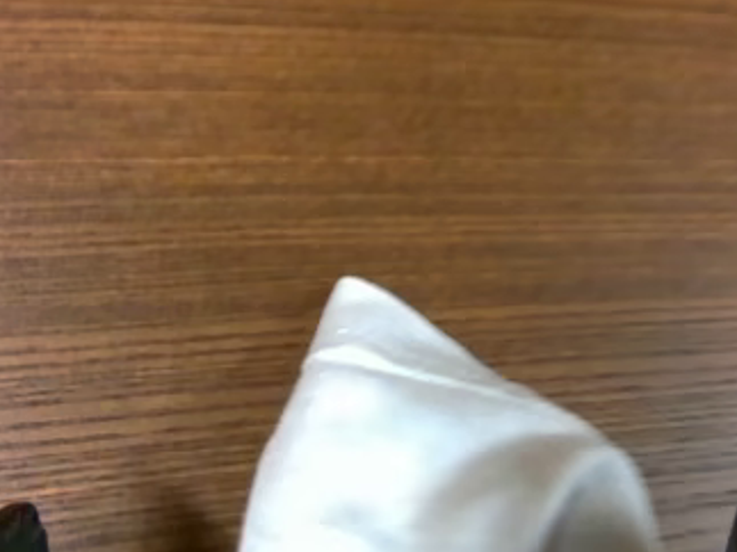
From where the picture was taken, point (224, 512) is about 13.0 cm away.
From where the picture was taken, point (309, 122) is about 15.7 cm away.
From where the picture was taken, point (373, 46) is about 16.6 cm away.
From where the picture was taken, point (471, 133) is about 16.3 cm away.
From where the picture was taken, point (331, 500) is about 12.1 cm away.
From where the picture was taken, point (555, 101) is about 17.0 cm away.
